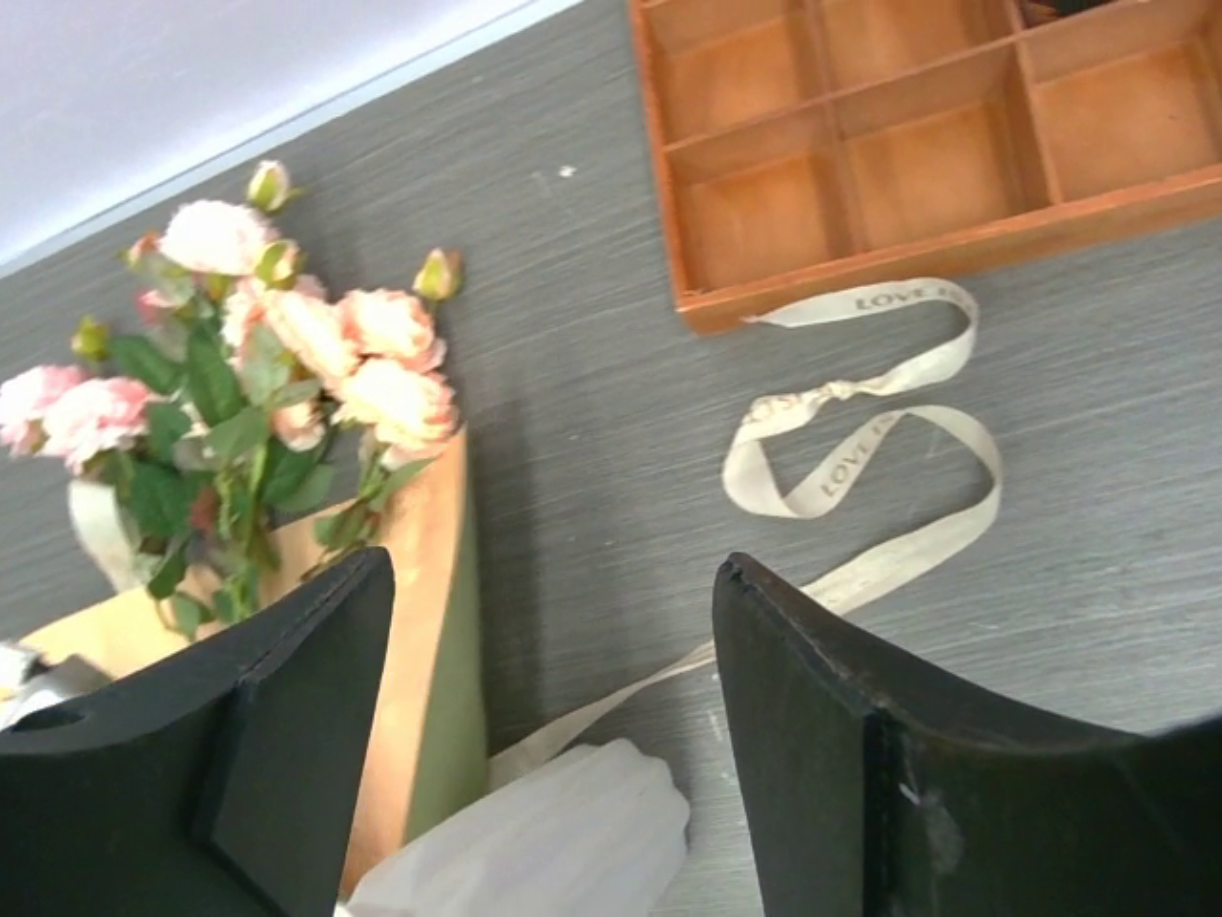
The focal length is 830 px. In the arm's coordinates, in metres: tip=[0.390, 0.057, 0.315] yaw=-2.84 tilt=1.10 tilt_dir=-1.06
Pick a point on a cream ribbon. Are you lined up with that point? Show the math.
Cream ribbon: at (902, 558)
Spot straight below the gripper: (772, 602)
Offset right in the image ~ 0.064 m
Offset up in the image ~ 0.020 m
Image right, in the arm's axes = (cos(yaw), sin(yaw)) = (cos(-2.84), sin(-2.84)) = (-0.955, -0.297)
Image up, in the arm's axes = (-sin(yaw), cos(yaw)) = (0.297, -0.955)
Move = offset right * image right + offset up * image up = 0.064 * (-0.955, -0.297) + 0.020 * (0.297, -0.955) = (-0.055, -0.038) m
Target = tip + move = (0.390, 0.057) + (-0.055, -0.038) = (0.335, 0.019) m
Length of the move = sqrt((-0.055)**2 + (-0.038)**2) = 0.067 m
Lined up (within 0.02 m)? 0.067 >= 0.02, so no
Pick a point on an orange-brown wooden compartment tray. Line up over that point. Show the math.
Orange-brown wooden compartment tray: at (902, 138)
Spot straight below the gripper: (772, 602)
Offset right in the image ~ 0.079 m
Offset up in the image ~ 0.234 m
Image right, in the arm's axes = (cos(yaw), sin(yaw)) = (cos(-2.84), sin(-2.84)) = (-0.955, -0.297)
Image up, in the arm's axes = (-sin(yaw), cos(yaw)) = (0.297, -0.955)
Move = offset right * image right + offset up * image up = 0.079 * (-0.955, -0.297) + 0.234 * (0.297, -0.955) = (-0.006, -0.247) m
Target = tip + move = (0.390, 0.057) + (-0.006, -0.247) = (0.384, -0.190) m
Length of the move = sqrt((-0.006)**2 + (-0.247)**2) = 0.247 m
Lined up to begin with (within 0.02 m)? 0.247 >= 0.02, so no
